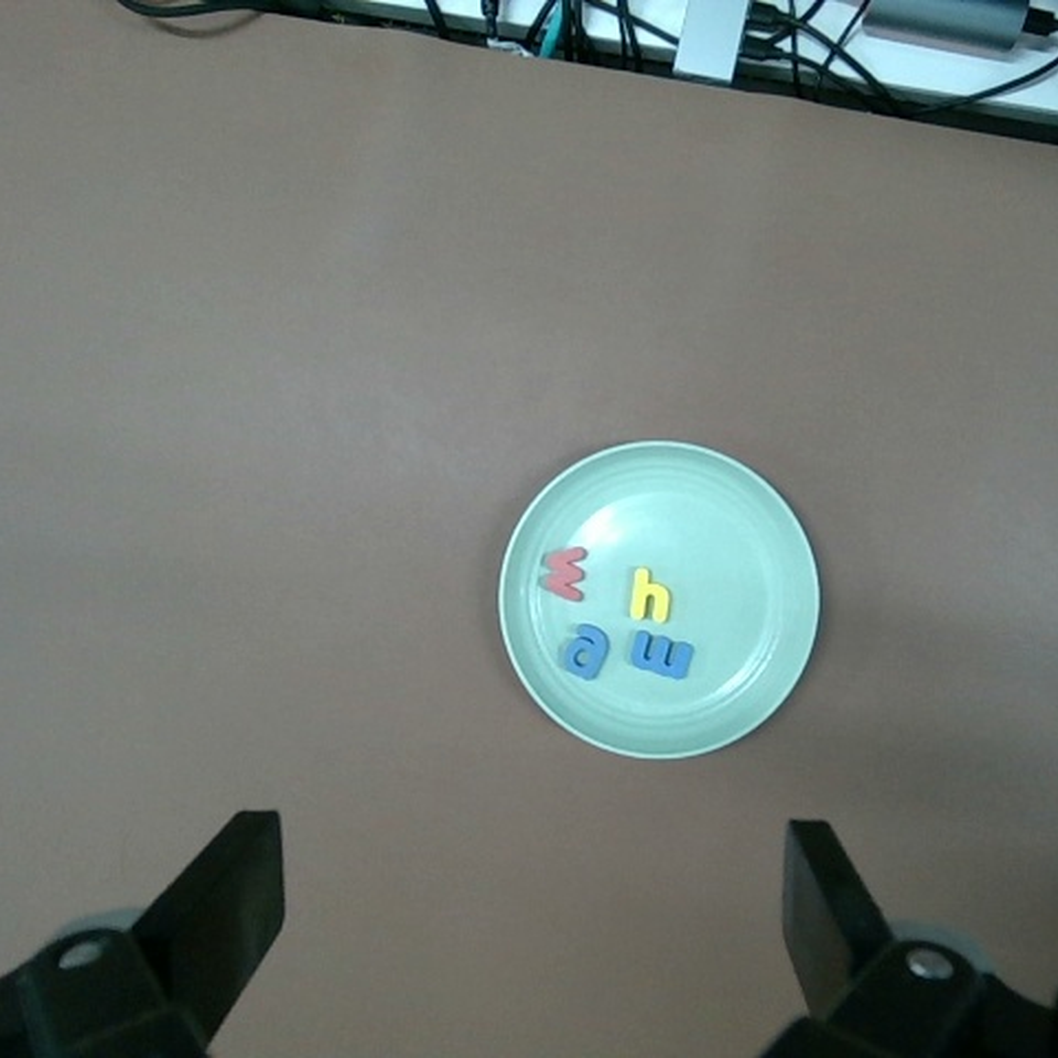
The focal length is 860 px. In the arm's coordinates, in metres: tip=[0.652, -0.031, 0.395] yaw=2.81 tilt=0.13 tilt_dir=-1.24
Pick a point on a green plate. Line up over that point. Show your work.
Green plate: at (724, 541)
Going straight down, the gripper lands at: (624, 642)
Gap right in the image ~ 0.065 m
Gap up in the image ~ 0.065 m
Image right, in the arm's axes = (cos(yaw), sin(yaw)) = (cos(2.81), sin(2.81)) = (-0.946, 0.326)
Image up, in the arm's axes = (-sin(yaw), cos(yaw)) = (-0.326, -0.946)
Move = gap right * image right + gap up * image up = 0.065 * (-0.946, 0.326) + 0.065 * (-0.326, -0.946) = (-0.083, -0.040) m
Target = tip + move = (0.652, -0.031) + (-0.083, -0.040) = (0.569, -0.071) m
Distance to move = sqrt((-0.083)**2 + (-0.040)**2) = 0.092 m
Lined up already (within 0.02 m)? 0.092 >= 0.02, so no
